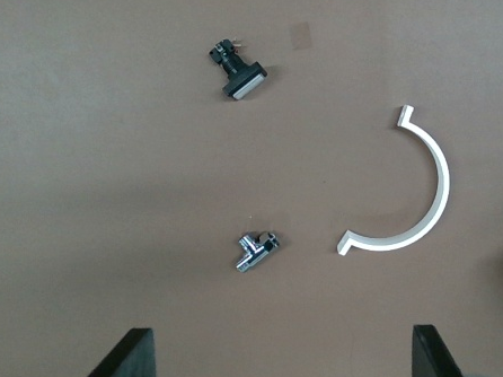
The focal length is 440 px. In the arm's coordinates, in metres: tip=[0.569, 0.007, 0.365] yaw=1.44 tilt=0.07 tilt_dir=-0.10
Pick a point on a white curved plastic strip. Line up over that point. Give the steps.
White curved plastic strip: at (351, 239)
Going straight down, the gripper lands at: (304, 176)
Gap right in the picture ≈ 0.054 m
Gap up in the picture ≈ -0.076 m
Picture right, in the arm's axes = (cos(yaw), sin(yaw)) = (cos(1.44), sin(1.44)) = (0.130, 0.991)
Picture up, in the arm's axes = (-sin(yaw), cos(yaw)) = (-0.991, 0.130)
Move = gap right × picture right + gap up × picture up = 0.054 × (0.130, 0.991) + (-0.076) × (-0.991, 0.130) = (0.082, 0.044) m
New position = tip + move = (0.569, 0.007) + (0.082, 0.044) = (0.651, 0.051) m
Distance to move = √(0.082² + 0.044²) = 0.093 m
Lined up already (within 0.02 m)? 0.093 ≥ 0.02, so no
